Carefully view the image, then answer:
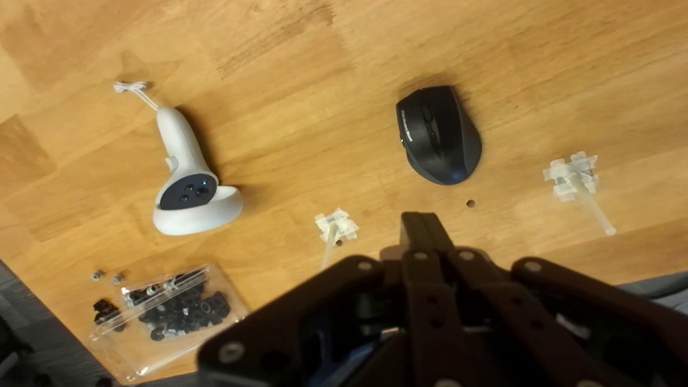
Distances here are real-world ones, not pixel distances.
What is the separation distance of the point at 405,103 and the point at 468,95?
0.202 feet

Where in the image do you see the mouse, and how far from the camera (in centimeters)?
[439,135], 36.2 centimeters

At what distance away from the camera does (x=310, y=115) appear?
413 mm

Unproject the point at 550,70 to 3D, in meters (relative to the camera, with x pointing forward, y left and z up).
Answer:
(0.350, -0.181, 0.108)

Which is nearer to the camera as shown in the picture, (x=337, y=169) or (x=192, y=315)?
(x=337, y=169)

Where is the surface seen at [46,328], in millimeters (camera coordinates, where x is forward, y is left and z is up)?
(2141, 1595, -725)

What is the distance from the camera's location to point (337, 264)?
0.12 meters

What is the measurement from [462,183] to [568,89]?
5.00 inches

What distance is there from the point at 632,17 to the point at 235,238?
46.1 centimetres

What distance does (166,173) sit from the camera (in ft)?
1.58

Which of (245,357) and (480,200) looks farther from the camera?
(480,200)

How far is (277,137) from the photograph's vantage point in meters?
0.43

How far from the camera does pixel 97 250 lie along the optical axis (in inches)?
22.42

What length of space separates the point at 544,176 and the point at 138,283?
55.4cm

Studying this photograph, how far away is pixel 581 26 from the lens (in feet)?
1.09

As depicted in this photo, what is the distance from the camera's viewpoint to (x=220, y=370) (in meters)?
0.08

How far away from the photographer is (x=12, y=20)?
0.43m

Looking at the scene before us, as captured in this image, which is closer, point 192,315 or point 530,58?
point 530,58
